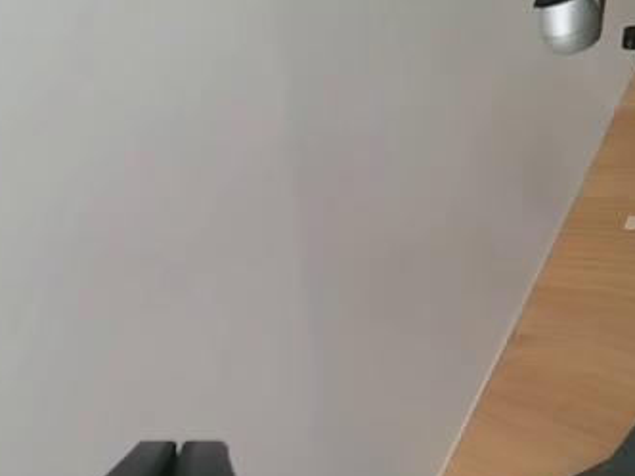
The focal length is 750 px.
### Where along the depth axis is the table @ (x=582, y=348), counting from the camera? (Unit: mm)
Seen from the camera, the table @ (x=582, y=348) lies at a depth of 559mm.

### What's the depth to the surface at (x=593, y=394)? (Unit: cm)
The surface at (x=593, y=394) is at a depth of 53cm.

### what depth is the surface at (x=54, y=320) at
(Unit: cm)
Seen from the camera, the surface at (x=54, y=320) lies at a depth of 41cm.

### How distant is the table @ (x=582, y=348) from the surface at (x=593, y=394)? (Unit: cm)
The segment joining the surface at (x=593, y=394) and the table @ (x=582, y=348) has a length of 4cm.

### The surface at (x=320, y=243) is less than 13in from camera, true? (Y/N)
N

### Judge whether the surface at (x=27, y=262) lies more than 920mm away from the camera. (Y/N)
N

